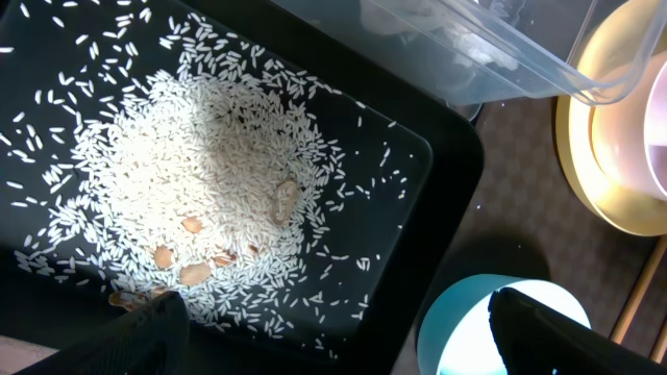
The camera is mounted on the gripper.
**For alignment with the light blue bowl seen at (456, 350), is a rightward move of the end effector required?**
yes

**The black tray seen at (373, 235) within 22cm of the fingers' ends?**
yes

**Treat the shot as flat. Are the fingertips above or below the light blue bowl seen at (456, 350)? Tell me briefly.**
In the shot, the fingertips are above the light blue bowl seen at (456, 350).

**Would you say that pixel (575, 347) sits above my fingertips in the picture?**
No.

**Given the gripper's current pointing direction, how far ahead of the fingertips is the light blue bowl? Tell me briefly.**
Roughly 10.2cm ahead of the tips.

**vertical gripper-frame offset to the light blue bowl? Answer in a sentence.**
Go 14.7cm down.

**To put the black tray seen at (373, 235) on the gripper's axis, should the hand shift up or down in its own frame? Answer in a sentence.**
Move the gripper down.

